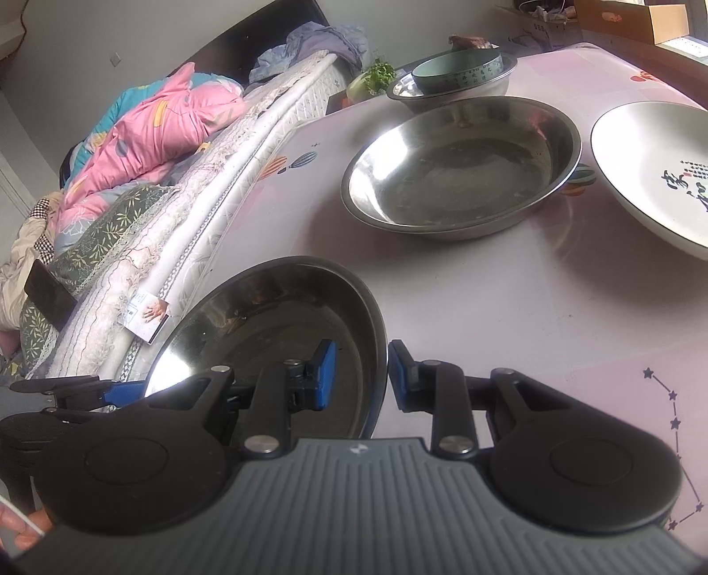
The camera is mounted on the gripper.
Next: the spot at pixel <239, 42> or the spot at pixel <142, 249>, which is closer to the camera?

The spot at pixel <142, 249>.

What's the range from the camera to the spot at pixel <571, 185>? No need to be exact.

21 centimeters.

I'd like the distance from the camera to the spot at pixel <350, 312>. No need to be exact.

17 centimeters.

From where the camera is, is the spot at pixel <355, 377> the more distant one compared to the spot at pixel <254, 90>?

No.

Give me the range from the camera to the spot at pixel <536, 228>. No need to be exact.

20 centimeters.

